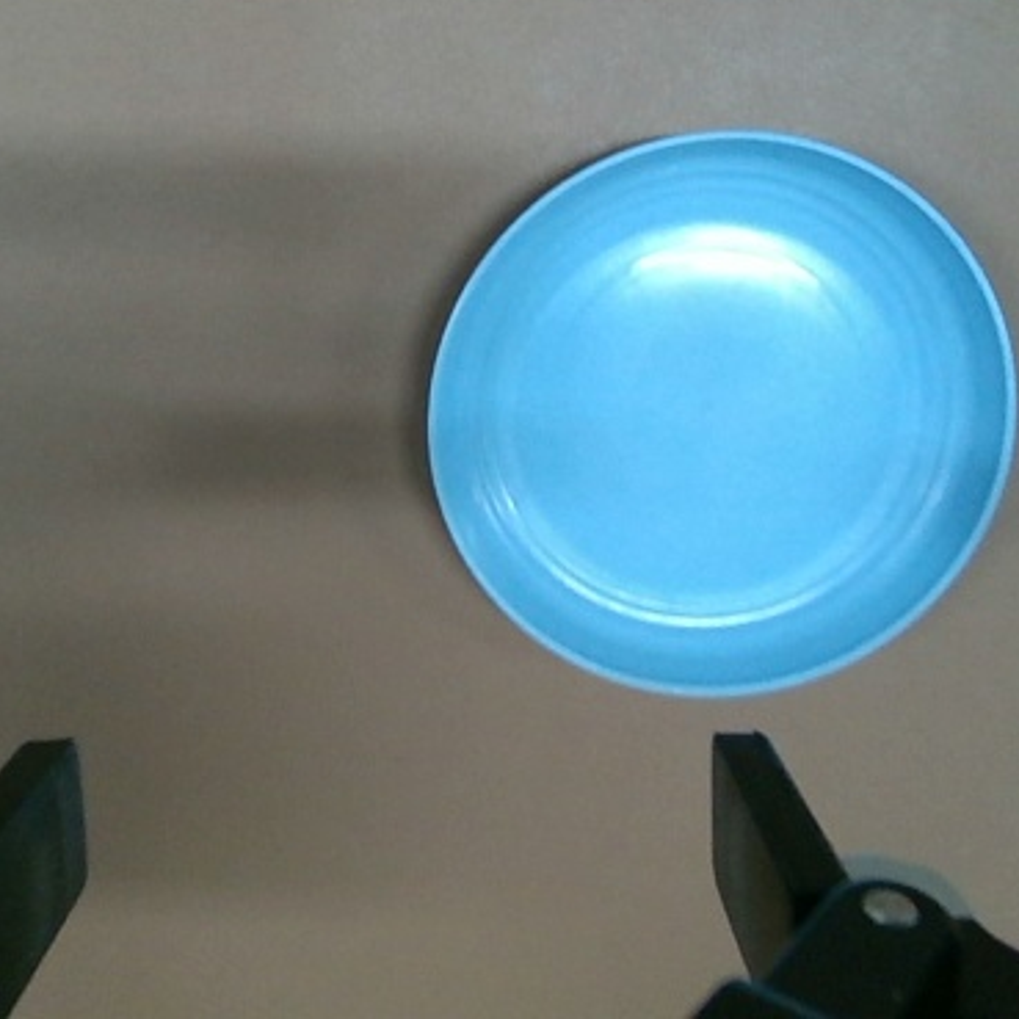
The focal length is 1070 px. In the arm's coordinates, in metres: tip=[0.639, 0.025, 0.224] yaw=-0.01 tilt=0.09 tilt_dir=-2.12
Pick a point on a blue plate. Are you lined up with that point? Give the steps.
Blue plate: at (724, 404)
Where the gripper would land: (460, 416)
Error right in the image ≈ 0.094 m
Error up in the image ≈ 0.001 m
Image right, in the arm's axes = (cos(yaw), sin(yaw)) = (cos(-0.01), sin(-0.01)) = (1.000, -0.010)
Image up, in the arm's axes = (-sin(yaw), cos(yaw)) = (0.010, 1.000)
Move = error right × image right + error up × image up = 0.094 × (1.000, -0.010) + 0.001 × (0.010, 1.000) = (0.094, 0.000) m
Goal = tip + move = (0.639, 0.025) + (0.094, 0.000) = (0.733, 0.025) m
Length of the move = √(0.094² + 0.000²) = 0.094 m
Lined up (within 0.02 m)? 0.094 ≥ 0.02, so no
